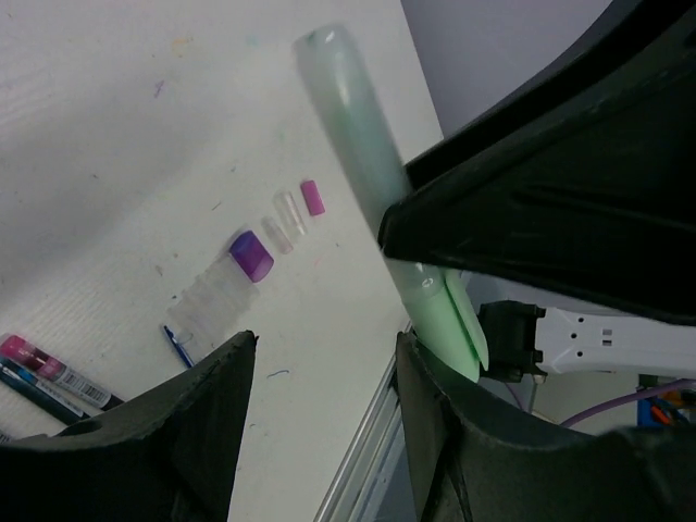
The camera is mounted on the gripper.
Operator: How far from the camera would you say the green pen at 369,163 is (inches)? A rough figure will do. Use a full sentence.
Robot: The camera sees the green pen at 369,163 at a depth of 4 in.
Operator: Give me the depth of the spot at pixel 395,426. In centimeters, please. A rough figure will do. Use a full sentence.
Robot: The camera is separated from the spot at pixel 395,426 by 50 cm.
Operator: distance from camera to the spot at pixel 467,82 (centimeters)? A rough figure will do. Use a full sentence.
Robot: The estimated depth of the spot at pixel 467,82 from the camera is 61 cm.
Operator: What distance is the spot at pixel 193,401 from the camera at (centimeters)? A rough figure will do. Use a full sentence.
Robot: The camera is separated from the spot at pixel 193,401 by 8 cm.
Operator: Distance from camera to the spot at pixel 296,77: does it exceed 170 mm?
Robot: Yes
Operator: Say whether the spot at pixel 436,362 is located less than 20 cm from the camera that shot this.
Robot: Yes
